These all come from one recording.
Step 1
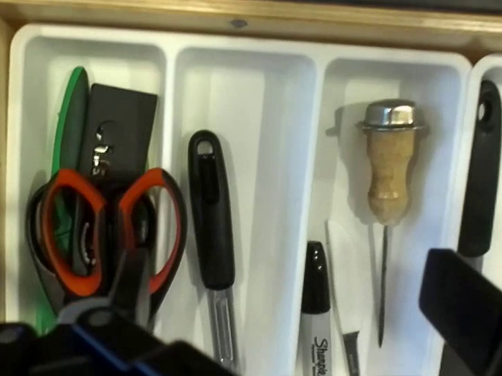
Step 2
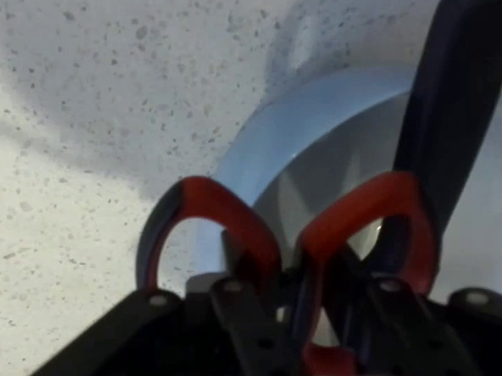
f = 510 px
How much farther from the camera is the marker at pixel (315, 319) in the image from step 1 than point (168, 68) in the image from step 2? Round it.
0.14 m
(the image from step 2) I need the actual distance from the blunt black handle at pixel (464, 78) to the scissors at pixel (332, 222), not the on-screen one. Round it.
0.07 m
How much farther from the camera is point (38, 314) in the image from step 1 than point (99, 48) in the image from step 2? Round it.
0.12 m
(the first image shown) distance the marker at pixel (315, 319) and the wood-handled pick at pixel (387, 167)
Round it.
0.12 m
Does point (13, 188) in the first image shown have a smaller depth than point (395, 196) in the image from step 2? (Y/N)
N
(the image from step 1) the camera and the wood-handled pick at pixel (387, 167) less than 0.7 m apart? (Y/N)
Y
